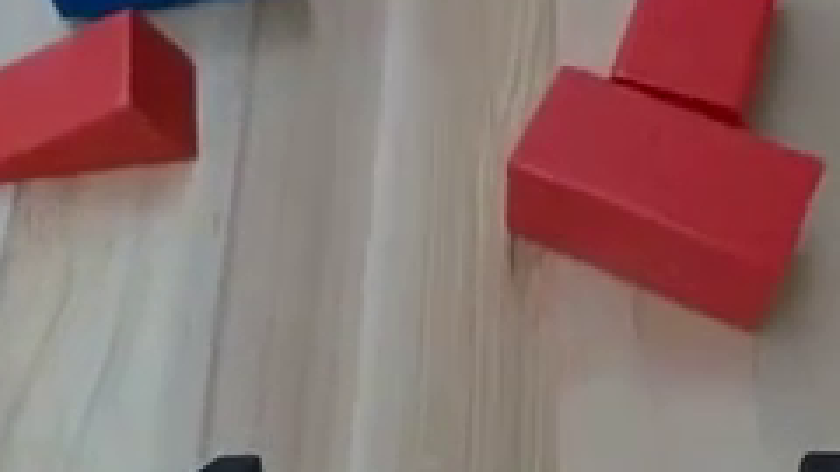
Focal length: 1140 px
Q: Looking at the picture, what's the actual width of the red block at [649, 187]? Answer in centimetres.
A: I'd say 3.8 cm.
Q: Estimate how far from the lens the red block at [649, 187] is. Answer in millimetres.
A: Roughly 234 mm.
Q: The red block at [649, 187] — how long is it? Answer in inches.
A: 2.3 in end to end.
